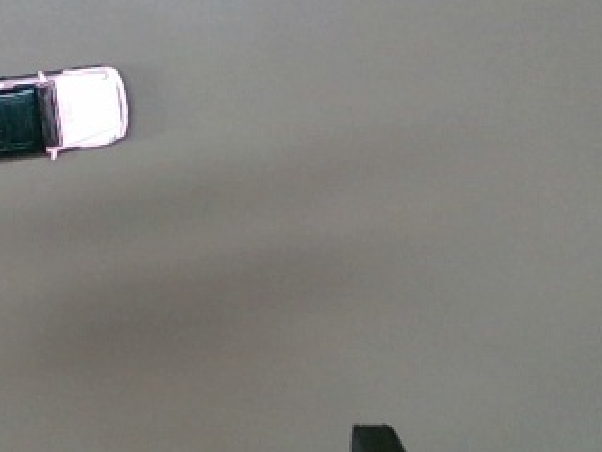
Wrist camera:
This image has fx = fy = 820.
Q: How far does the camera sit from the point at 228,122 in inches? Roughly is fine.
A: 21 inches
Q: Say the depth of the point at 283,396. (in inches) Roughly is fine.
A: 24 inches
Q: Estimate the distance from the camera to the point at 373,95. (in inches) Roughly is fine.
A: 22 inches
